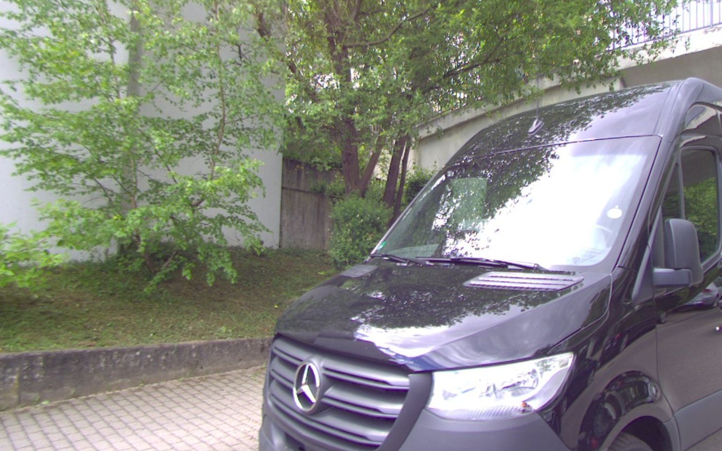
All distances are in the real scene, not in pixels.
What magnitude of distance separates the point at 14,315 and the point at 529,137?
534 cm

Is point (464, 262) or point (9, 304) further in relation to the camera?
point (9, 304)

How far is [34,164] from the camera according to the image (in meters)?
6.18

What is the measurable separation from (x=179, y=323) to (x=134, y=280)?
1.48 m

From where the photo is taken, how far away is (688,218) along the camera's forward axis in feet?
8.69

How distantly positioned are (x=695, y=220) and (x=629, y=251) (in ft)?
1.44

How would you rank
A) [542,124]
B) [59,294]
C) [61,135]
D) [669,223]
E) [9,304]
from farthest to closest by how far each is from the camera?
[61,135] > [59,294] > [9,304] > [542,124] > [669,223]

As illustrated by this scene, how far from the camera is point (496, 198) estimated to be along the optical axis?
4436mm

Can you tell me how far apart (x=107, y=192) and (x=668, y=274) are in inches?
301

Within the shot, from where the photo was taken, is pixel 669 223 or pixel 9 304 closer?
pixel 669 223

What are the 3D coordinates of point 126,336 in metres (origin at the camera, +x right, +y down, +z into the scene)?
(-2.43, 1.13, 5.74)

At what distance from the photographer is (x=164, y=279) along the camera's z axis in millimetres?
7639

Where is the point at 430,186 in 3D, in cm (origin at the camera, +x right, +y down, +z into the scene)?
(50, -26, 374)

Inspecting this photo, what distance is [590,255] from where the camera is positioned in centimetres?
263

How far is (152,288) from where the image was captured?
23.8ft

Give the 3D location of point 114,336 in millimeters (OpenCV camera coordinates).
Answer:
(-2542, 1111, 5699)

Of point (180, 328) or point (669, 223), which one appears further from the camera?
point (180, 328)

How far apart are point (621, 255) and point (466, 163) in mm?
1571

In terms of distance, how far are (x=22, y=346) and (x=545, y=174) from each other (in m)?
4.88

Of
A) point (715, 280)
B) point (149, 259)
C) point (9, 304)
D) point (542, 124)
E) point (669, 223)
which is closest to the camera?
point (669, 223)

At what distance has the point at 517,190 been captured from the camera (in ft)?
14.5

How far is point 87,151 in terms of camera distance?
6.58 meters

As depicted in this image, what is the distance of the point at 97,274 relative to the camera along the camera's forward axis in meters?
7.50
